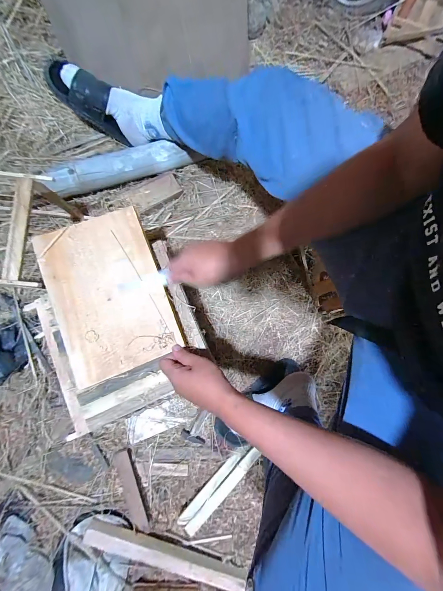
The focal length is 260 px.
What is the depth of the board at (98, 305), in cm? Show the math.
Endpoints: (82, 220), (132, 370)
Physical size ~ 28.1 cm
Size in pixels = sqrt((132 - 82)**2 + (370 - 220)**2) = 158 px
Distance from the camera = focal length * physical size / size in pixels = 260 * 28.1 / 158 = 46.2 cm
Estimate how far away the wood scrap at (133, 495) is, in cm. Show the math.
Endpoints: (120, 449), (144, 531)
Physical size ~ 21.5 cm
Size in pixels = sqrt((144 - 120)**2 + (531 - 449)**2) = 85 px
Distance from the camera = focal length * physical size / size in pixels = 260 * 21.5 / 85 = 65.8 cm
